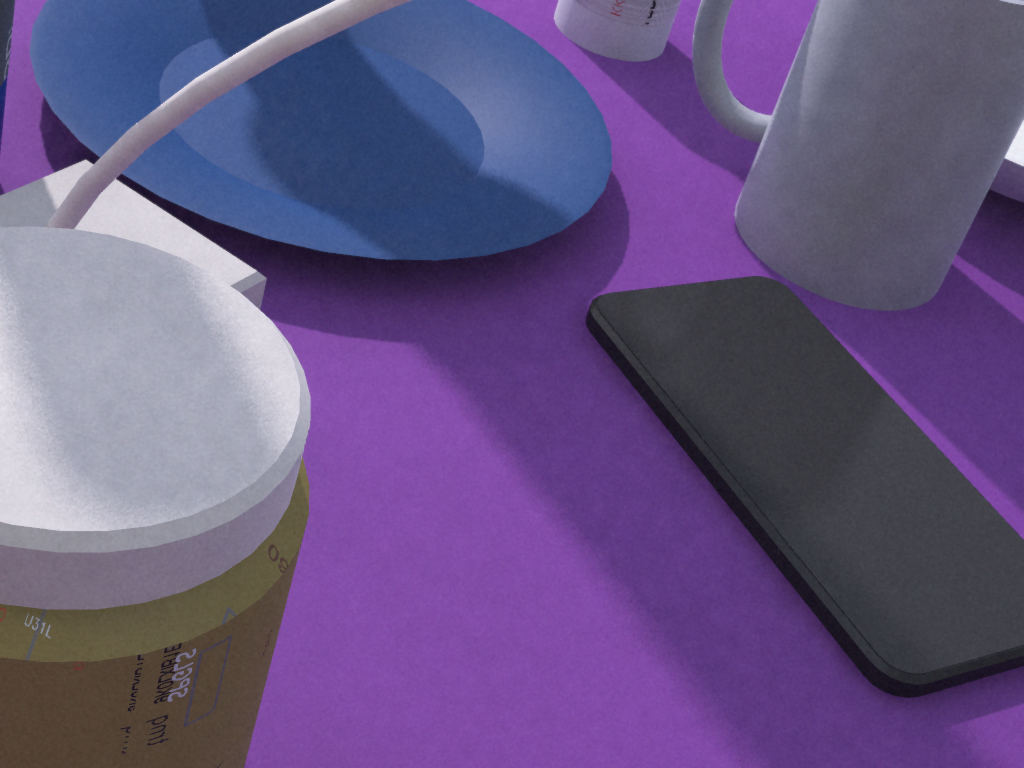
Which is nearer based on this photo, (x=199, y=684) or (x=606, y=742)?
(x=199, y=684)

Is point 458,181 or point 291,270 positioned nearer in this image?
point 291,270

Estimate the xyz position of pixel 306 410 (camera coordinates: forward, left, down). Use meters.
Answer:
(0.265, 0.031, 0.004)

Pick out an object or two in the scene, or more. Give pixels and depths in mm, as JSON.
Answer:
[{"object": "plate", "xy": [338, 122], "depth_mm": 572}]

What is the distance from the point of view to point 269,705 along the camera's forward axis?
1.255 ft

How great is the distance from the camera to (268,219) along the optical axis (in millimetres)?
503

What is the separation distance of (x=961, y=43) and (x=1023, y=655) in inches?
7.15

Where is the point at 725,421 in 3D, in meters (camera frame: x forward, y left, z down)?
(0.492, -0.060, 0.011)

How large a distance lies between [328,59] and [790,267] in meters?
0.17

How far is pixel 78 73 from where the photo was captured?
0.54 metres

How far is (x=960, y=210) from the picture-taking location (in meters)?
0.56

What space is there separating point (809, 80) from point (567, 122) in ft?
0.28

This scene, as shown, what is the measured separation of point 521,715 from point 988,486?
0.609ft

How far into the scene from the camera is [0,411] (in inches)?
9.67

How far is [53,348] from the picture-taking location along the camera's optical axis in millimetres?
259

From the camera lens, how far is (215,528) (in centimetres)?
24.2

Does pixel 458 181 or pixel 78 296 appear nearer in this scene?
pixel 78 296

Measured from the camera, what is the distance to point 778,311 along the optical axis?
1.785 feet
